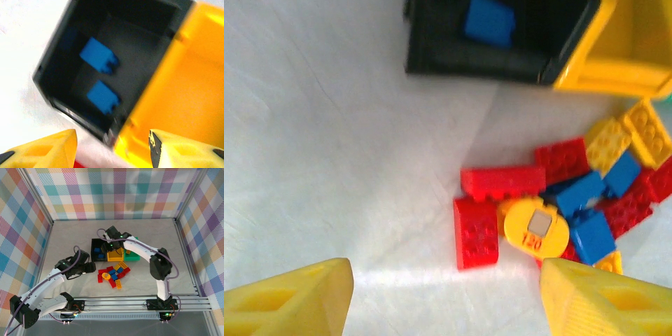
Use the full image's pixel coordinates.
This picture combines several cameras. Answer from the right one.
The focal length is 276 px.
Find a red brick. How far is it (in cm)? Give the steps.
Position in the image: (476, 232)
Endpoints: (475, 201), (477, 268)
Apparent span = √((477 - 475)² + (268 - 201)²) = 67 px
Physical span ≈ 5.5 cm
Depth = focal length × physical span / apparent span = 276 × 5.5 / 67 = 22.7 cm
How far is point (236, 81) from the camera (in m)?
0.194
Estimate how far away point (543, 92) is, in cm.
25.6
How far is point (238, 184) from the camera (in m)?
0.196
